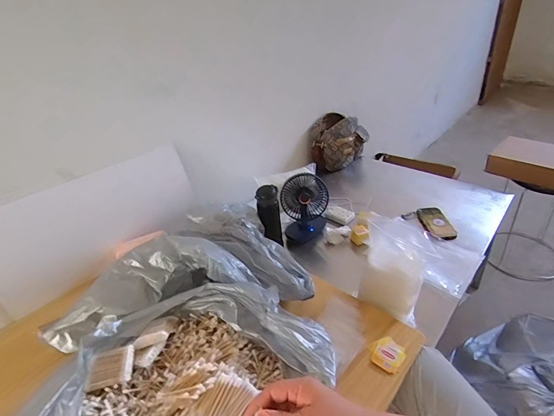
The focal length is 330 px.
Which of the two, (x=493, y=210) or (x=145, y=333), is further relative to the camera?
(x=493, y=210)

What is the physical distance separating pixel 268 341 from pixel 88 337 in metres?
0.295

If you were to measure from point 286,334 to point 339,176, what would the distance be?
1033mm

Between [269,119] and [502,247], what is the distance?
1.253 metres

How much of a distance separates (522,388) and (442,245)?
1.299 feet

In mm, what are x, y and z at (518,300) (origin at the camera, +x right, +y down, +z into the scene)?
(1026, 394, 1329)

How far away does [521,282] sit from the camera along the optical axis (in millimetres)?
1354

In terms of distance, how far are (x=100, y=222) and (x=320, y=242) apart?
0.667m

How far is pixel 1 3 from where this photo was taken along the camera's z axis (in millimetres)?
728

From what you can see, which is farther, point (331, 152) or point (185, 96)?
point (331, 152)

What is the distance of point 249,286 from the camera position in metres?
0.612

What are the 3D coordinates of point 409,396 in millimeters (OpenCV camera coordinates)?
(255, 362, 618)

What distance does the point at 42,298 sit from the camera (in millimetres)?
873

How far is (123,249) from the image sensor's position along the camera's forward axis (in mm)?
925

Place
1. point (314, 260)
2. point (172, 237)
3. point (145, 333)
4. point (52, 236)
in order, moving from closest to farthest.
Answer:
point (145, 333) → point (172, 237) → point (52, 236) → point (314, 260)

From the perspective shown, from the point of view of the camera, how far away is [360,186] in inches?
58.44

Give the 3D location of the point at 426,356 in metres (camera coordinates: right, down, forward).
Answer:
(0.305, 0.301, 0.651)

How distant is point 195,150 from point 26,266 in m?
0.510

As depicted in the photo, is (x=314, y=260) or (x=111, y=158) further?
(x=314, y=260)

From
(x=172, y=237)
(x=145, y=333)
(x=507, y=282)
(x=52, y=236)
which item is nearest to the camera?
(x=145, y=333)

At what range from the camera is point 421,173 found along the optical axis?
137.9 centimetres

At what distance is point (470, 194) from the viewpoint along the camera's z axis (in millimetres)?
1183

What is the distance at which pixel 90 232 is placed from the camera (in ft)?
3.186
